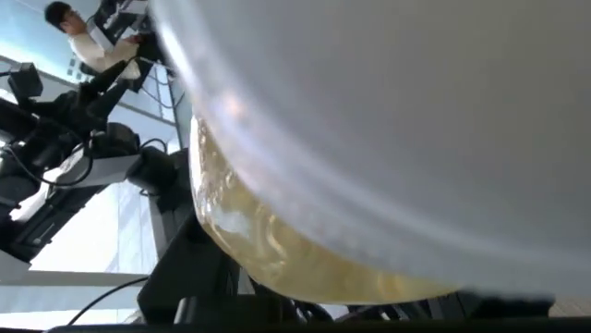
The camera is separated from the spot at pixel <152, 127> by 2.83 metres.
